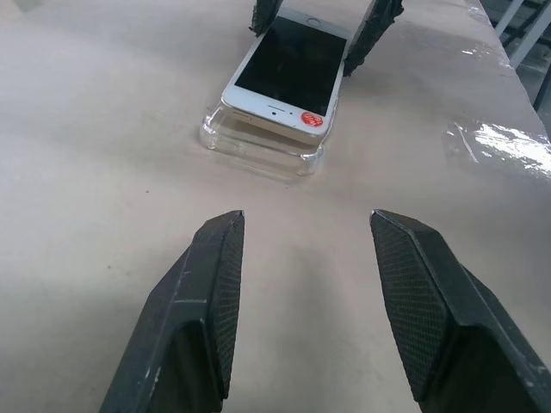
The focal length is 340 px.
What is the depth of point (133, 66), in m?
0.19
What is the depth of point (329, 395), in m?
0.10
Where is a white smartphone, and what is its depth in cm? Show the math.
Location: (281, 90)
Endpoints: (245, 57), (337, 89)
Size in pixels = √((337 − 245)² + (89 − 57)²) = 97 px
Actual size ≈ 5.3 cm
Distance from the camera = focal length × actual size ÷ size in pixels = 340 × 5.3 ÷ 97 = 18.6 cm
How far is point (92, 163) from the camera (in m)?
0.14
